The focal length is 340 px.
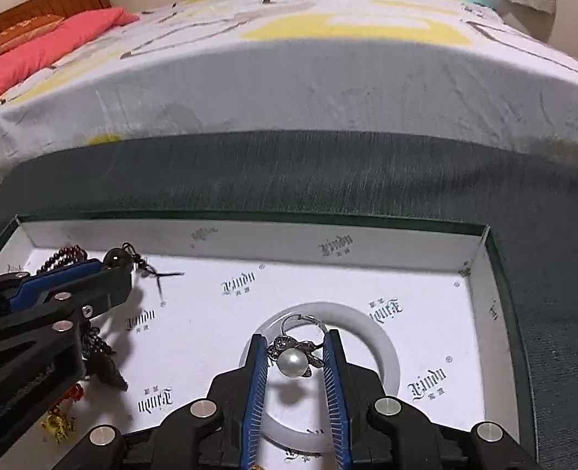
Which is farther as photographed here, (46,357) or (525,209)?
(525,209)

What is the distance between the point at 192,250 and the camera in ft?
0.616

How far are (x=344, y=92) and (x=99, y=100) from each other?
1.048ft

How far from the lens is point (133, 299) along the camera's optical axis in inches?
6.93

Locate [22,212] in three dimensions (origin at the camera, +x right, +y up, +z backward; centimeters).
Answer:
(-30.0, 3.3, -29.0)

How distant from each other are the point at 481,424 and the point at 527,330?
0.116 meters

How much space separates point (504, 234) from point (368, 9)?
47.4cm

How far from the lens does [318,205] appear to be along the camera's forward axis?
0.760ft

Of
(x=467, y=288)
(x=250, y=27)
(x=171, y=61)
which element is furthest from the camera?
(x=250, y=27)

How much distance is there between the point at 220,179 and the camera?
26.9 cm

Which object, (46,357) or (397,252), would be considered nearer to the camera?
(46,357)

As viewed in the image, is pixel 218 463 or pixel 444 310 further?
pixel 444 310

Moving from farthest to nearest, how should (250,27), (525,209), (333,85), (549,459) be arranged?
1. (250,27)
2. (333,85)
3. (525,209)
4. (549,459)

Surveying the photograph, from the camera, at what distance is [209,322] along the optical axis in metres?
0.161

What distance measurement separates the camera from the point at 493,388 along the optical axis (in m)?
0.111

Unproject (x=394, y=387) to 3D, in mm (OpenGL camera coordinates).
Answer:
(43, -61, -121)

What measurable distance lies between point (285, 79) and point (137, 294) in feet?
0.793

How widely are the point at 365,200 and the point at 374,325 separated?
0.111 metres

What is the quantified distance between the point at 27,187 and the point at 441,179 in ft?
1.533

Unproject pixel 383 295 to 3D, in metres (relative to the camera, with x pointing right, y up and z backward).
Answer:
(0.047, -0.030, -0.160)

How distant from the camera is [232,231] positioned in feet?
0.576

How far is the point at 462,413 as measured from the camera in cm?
11.3

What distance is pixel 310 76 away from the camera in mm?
299
